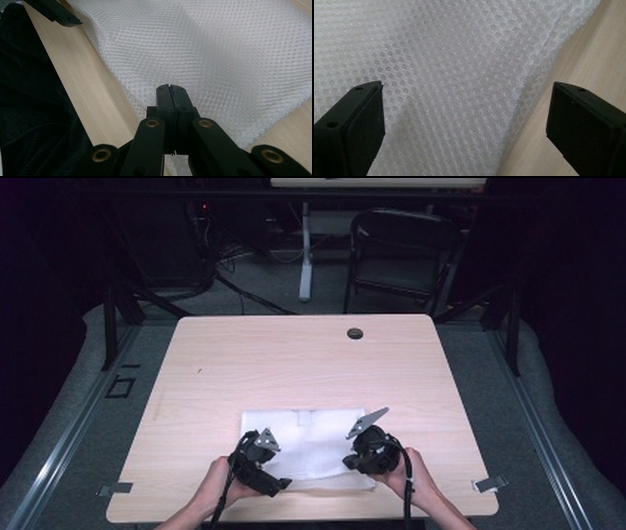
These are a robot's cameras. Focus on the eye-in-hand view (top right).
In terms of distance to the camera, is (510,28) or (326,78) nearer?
(326,78)

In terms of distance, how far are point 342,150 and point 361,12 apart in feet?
0.319

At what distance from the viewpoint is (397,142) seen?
124 mm

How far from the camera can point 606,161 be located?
0.072 meters

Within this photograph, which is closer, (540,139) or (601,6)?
(540,139)

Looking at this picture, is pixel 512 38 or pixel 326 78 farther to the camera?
pixel 512 38

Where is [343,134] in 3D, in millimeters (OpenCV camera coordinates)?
(-35, 13, 65)

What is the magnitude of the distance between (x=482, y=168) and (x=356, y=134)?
73 millimetres

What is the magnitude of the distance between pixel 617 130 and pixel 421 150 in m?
0.087

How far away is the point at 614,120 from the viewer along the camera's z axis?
0.073 meters

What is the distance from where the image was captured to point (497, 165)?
0.129 metres

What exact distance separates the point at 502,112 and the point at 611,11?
0.103 meters

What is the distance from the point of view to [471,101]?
0.435 ft

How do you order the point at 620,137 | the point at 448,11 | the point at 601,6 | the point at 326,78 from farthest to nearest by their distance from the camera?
the point at 601,6 → the point at 448,11 → the point at 326,78 → the point at 620,137

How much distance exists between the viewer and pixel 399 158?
12.1 cm

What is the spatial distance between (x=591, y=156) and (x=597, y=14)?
12.0cm

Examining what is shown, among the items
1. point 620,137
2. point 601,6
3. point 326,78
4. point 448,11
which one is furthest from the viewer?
point 601,6

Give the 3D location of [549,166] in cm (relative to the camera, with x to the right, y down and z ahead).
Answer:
(4.3, 4.3, 13.5)

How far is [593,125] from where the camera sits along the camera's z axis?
78 millimetres

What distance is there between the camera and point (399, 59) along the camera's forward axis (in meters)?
0.135

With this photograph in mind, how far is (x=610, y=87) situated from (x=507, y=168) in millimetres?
81

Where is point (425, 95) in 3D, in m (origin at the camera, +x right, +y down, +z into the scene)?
(-0.024, 0.004, 0.131)

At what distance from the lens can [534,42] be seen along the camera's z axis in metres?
0.149
